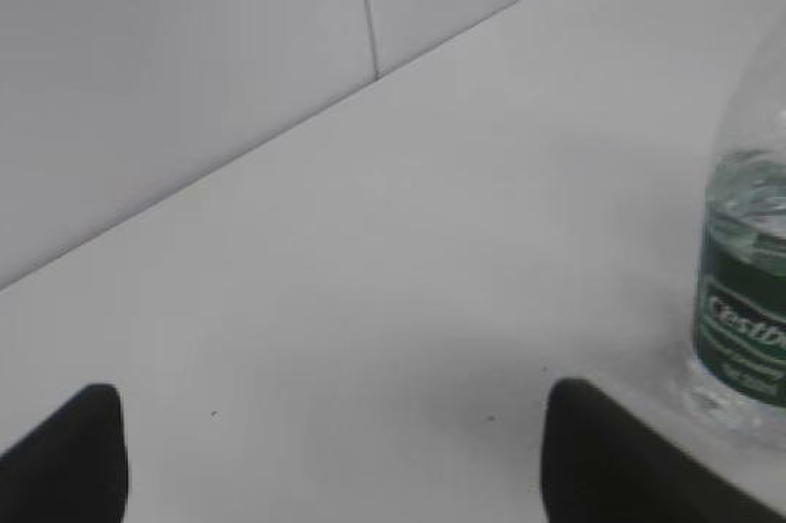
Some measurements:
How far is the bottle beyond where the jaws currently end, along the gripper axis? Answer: 4.1 in
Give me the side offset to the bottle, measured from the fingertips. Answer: right 5.2 in
